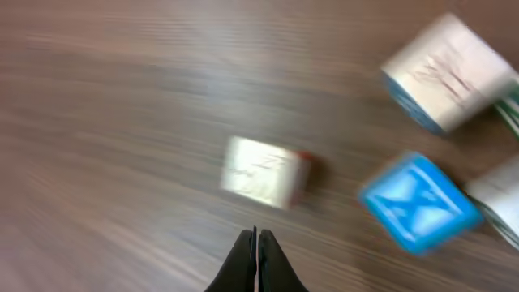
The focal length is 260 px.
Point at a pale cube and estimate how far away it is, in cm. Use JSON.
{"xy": [263, 172], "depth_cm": 13.1}
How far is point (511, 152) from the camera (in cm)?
11.6
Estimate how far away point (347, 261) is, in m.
0.143
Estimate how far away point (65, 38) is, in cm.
24.4
